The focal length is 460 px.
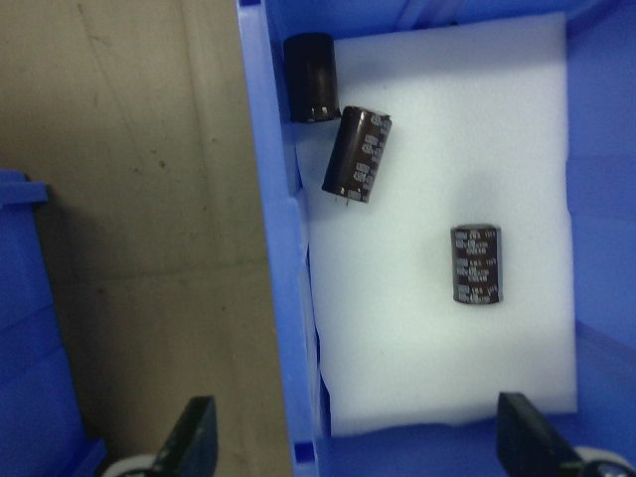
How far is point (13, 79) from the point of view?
0.309 metres

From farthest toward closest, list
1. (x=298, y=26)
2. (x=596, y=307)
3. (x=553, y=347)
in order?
1. (x=553, y=347)
2. (x=596, y=307)
3. (x=298, y=26)

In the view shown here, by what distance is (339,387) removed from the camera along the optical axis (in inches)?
12.34

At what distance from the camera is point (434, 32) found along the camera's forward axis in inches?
11.24

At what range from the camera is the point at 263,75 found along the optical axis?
0.601ft

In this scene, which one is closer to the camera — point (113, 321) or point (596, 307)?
point (596, 307)

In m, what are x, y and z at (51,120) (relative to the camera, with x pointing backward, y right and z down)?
(-0.313, -0.185, -0.080)

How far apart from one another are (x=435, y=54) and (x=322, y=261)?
15.0 cm

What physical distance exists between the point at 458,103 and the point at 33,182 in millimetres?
292

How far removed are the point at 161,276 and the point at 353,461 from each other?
18.1 centimetres

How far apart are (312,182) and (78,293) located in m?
0.187

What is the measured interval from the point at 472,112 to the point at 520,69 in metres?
0.039

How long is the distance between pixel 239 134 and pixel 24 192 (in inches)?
5.66

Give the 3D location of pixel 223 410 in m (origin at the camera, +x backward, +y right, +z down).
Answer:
(-0.339, -0.073, 0.128)

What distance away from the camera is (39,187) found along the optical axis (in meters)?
0.311

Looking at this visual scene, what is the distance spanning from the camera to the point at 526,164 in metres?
0.295

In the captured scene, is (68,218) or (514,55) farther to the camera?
(68,218)

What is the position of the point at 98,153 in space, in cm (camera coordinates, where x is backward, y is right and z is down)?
(-31.6, -15.3, -5.8)

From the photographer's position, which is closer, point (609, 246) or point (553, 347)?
point (609, 246)

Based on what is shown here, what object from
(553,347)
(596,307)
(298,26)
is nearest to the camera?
(298,26)

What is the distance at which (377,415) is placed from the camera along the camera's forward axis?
317 mm

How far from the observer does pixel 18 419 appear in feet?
0.877

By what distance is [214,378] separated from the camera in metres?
0.336
